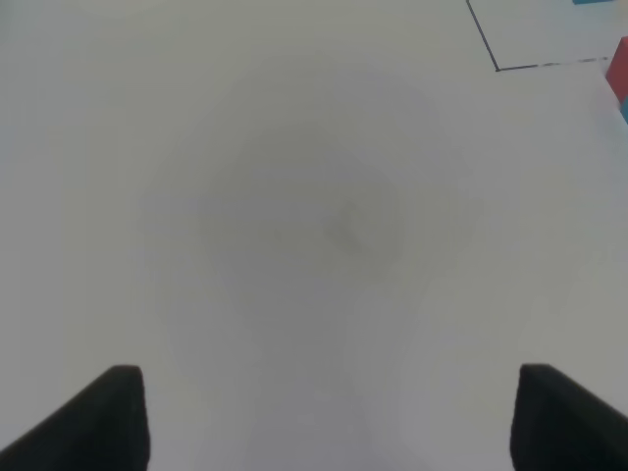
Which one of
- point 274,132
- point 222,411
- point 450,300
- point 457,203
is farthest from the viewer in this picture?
point 274,132

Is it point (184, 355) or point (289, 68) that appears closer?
point (184, 355)

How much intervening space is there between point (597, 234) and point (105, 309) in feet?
1.11

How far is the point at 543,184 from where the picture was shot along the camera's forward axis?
0.45 metres

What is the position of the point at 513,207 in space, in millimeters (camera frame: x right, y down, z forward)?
(145, -18, 434)

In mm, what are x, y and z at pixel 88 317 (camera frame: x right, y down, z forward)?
(-146, 55, 393)

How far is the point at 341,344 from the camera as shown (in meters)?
0.38

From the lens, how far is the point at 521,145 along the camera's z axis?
0.47m

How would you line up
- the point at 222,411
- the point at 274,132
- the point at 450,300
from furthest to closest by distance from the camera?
the point at 274,132 > the point at 450,300 > the point at 222,411

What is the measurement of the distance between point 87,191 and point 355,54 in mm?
260

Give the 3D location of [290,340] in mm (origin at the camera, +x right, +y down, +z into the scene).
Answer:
(-14, 69, 379)

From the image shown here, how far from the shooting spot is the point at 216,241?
0.42 m

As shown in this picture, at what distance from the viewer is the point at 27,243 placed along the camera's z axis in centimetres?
42.8

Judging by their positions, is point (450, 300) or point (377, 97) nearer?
point (450, 300)

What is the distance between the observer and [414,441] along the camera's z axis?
0.34 m

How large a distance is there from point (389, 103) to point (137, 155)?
0.21 m

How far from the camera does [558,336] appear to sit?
37.5 centimetres

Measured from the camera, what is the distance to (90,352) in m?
0.38

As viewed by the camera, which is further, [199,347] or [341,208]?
[341,208]

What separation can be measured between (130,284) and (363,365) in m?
0.17

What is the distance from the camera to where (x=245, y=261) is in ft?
1.36

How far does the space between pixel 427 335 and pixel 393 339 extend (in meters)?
0.02

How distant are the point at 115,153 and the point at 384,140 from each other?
21.4cm
